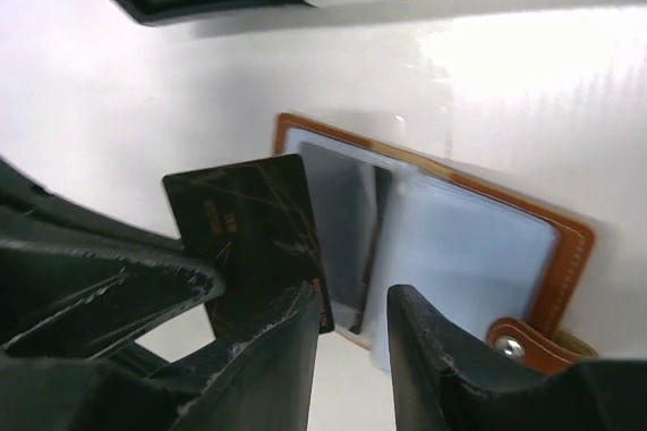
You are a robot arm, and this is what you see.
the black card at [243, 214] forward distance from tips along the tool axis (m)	0.036
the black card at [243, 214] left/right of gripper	left
